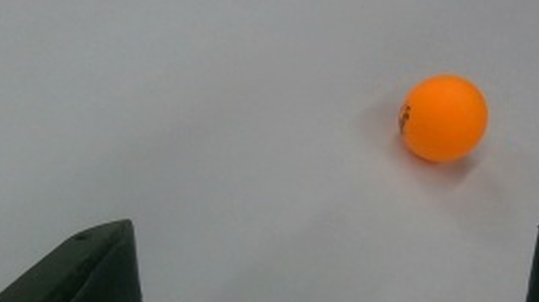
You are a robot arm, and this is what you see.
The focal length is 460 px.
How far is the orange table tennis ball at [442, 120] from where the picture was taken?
20.4 cm

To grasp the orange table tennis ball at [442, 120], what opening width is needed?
3.8 cm

